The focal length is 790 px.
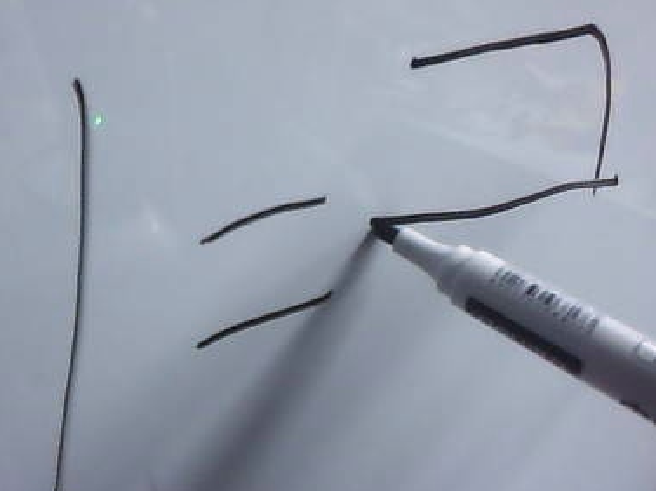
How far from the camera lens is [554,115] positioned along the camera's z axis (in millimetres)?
223

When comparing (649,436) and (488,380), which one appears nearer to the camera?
(488,380)

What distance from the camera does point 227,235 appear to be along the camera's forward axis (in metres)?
0.178

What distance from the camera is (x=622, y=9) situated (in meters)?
0.220

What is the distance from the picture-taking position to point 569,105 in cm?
22.5

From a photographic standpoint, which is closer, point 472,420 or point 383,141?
point 383,141

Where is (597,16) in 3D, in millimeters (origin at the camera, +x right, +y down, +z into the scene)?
(72, -61, 215)

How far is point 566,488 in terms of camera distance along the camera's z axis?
1.043 feet

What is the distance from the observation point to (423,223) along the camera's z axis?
212 mm

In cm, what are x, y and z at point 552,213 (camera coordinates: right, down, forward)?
(6.7, -1.0, 24.1)

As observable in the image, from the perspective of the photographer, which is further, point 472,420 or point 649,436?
point 649,436

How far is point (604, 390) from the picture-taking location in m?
0.171

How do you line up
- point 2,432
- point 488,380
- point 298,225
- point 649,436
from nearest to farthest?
point 2,432 → point 298,225 → point 488,380 → point 649,436

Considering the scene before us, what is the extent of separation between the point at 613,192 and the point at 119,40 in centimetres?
16.8

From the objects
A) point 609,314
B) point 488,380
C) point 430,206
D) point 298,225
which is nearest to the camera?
point 298,225

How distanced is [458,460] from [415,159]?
0.385ft

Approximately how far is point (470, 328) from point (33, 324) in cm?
13.2

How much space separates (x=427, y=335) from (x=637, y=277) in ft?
0.310

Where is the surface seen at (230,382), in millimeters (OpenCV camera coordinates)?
(-24, 34, 197)

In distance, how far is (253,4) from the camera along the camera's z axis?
15.8 cm

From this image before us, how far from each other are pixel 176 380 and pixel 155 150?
0.192 feet

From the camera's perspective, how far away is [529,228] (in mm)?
238
